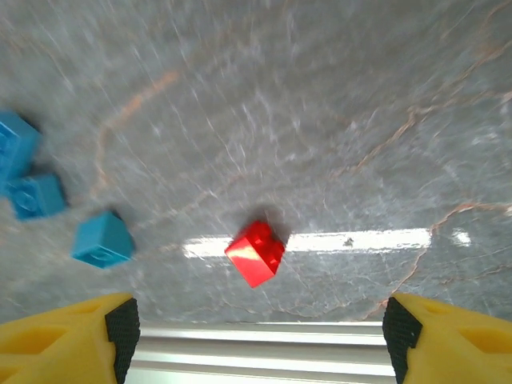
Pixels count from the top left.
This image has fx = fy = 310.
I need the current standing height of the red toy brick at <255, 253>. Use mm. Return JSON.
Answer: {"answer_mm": 32}
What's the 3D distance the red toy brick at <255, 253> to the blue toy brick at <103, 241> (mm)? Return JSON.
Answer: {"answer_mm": 116}
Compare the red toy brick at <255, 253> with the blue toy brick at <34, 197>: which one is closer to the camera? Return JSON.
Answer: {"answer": "red toy brick"}
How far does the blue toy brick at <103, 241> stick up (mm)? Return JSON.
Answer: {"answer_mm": 32}
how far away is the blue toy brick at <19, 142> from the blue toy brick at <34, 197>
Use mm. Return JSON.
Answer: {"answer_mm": 43}
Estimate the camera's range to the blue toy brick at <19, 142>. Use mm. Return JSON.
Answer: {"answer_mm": 231}
